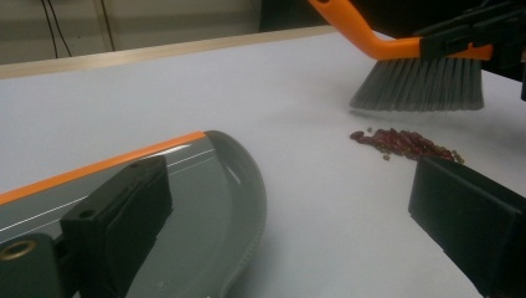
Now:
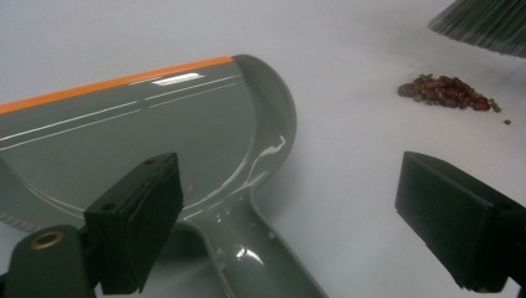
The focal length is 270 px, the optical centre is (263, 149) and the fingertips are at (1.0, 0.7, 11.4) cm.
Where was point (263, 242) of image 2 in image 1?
out of view
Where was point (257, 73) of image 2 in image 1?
[229, 148]
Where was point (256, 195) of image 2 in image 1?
[226, 295]
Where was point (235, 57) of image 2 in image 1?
[206, 133]
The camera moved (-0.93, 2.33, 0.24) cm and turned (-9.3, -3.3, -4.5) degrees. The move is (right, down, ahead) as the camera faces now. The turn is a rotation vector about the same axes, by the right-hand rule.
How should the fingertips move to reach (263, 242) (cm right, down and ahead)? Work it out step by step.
Same point in image 1: out of view, so can't triangulate
Depth ≈ 12.5 cm
Right of the camera = (x - centre x) × depth / focal length = (263 - 263) × 12.5 / 270 = 0.0 cm
Down from the camera = (y - centre y) × depth / focal length = (242 - 149) × 12.5 / 270 = 4.3 cm
Offset = (right, down, depth) - fingertips = (0.0, 4.3, 12.5) - (1.0, 0.7, 11.4) = (-1.0, 3.6, 1.1) cm
If I closed now, would that point be between the fingertips? no
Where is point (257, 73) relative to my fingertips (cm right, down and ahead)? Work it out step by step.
Same point in image 1: (229, 148)
Lens distortion: small
Without the rotation = (229, 148) rotated by (9.3, 3.3, 4.5) degrees = (246, 102)
Disparity in y = 102 - 73 = 29 px
Pixels from centre = 102 - 149 = -47 px
Depth = (focal length × move down - pixels from centre × move ahead) / disparity = (270 × 2.33 - (-47) × 0.24) / 29 = (629.1 - (-11.28)) / 29 = 640.38 / 29 = 22.1 cm
Right of the camera = (x - centre x) × depth / focal length = (257 - 263) × 22.1 / 270 = -0.5 cm
Down from the camera = (y - centre y) × depth / focal length = (73 - 149) × 22.1 / 270 = -6.2 cm
Offset = (right, down, depth) - fingertips = (-0.5, -6.2, 22.1) - (1.0, 0.7, 11.4) = (-1.5, -6.9, 10.7) cm
If I closed now, would that point be between the fingertips? no
